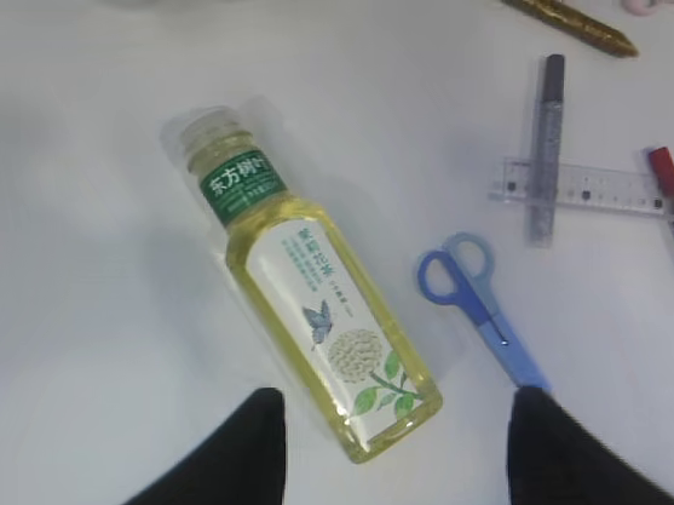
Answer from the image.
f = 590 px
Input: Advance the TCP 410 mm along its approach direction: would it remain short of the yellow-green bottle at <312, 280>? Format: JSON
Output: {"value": false}
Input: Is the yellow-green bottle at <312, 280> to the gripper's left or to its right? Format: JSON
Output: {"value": "left"}
